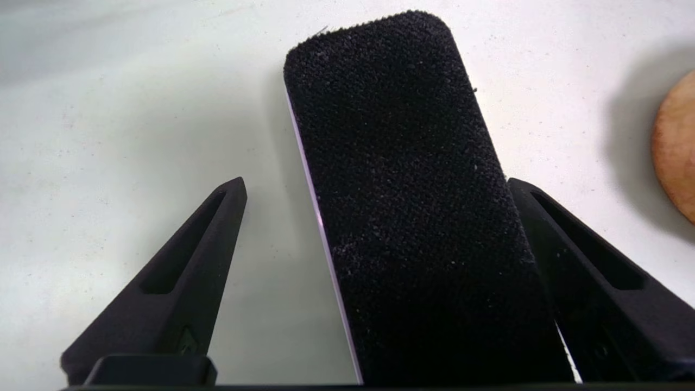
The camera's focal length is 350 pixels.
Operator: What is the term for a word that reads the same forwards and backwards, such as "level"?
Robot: Such a word is called a palindrome.
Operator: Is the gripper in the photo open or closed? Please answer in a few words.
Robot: The gripper is open.
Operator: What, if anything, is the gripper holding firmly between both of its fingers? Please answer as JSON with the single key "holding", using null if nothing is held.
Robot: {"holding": null}
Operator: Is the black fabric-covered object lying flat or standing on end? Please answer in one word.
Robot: Flat
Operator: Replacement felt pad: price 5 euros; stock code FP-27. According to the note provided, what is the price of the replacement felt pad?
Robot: The replacement felt pad is priced at 5 euros.
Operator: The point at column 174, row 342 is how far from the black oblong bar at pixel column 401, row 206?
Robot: 6.5 cm
